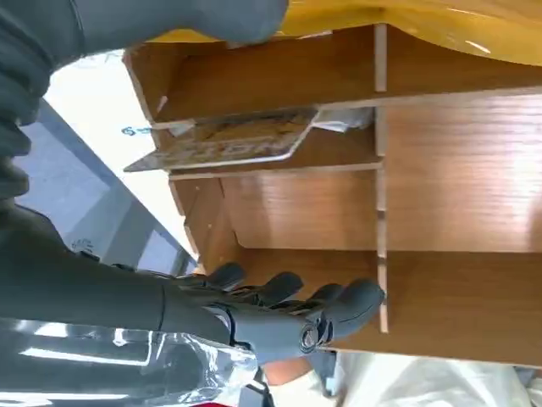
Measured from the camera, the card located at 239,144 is 0.113 m away.
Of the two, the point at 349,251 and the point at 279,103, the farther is the point at 349,251.
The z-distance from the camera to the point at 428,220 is 0.202 m.
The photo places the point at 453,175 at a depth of 0.183 m.
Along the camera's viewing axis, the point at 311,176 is 0.204 m out.
